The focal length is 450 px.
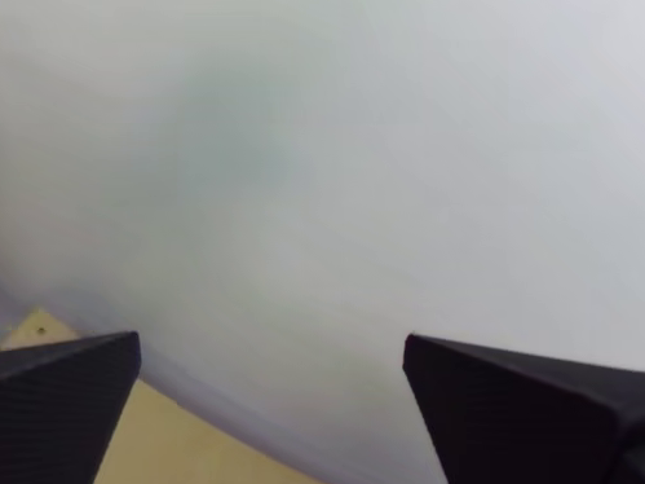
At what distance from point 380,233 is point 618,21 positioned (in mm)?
288

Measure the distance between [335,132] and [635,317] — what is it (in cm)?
39.3

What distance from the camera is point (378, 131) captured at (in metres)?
0.357

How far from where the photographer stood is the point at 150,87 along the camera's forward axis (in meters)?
0.365

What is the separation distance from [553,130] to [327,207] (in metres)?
0.213

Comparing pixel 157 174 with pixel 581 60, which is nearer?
pixel 581 60

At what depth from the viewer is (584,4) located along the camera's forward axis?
262mm

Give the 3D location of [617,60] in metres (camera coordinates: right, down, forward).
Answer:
(0.240, -0.140, 0.278)

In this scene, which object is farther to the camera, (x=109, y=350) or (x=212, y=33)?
(x=212, y=33)

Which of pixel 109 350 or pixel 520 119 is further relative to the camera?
pixel 520 119

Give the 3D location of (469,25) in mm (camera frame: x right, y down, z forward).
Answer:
(115, -160, 295)

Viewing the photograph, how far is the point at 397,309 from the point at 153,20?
36.9 cm

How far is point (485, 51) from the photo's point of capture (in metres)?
0.302

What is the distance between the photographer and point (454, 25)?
297mm

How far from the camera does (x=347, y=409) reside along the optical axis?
0.562 meters

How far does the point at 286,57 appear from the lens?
0.335 metres

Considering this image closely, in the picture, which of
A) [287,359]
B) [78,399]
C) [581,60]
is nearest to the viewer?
[78,399]

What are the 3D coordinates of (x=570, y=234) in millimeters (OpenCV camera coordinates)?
(235, -5, 374)

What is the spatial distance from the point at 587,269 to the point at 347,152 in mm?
269

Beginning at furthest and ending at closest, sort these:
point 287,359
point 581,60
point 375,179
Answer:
point 287,359
point 375,179
point 581,60

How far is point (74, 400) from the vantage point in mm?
71

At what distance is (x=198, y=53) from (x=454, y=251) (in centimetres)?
29.2

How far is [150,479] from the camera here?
422 millimetres
